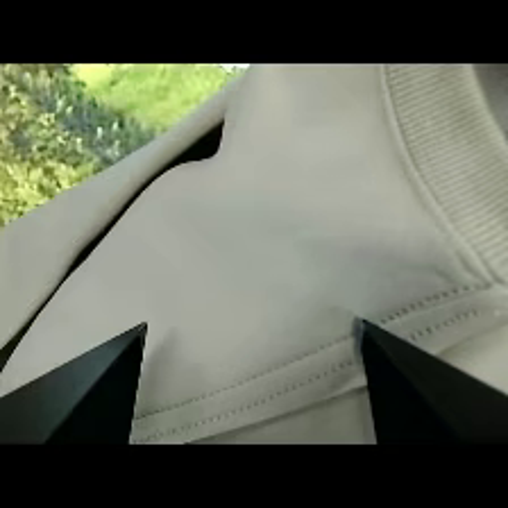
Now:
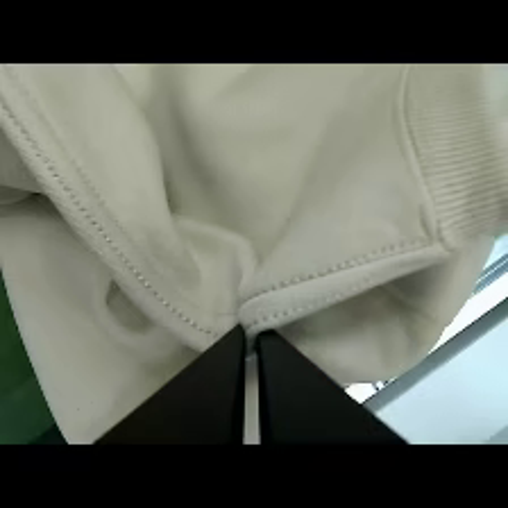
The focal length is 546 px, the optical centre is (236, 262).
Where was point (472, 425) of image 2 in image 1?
out of view
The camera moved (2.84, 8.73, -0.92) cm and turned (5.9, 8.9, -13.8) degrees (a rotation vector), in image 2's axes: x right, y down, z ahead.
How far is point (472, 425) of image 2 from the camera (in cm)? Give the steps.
Match in image 1: out of view, so can't triangulate
Depth by eye ≈ 32.9 cm
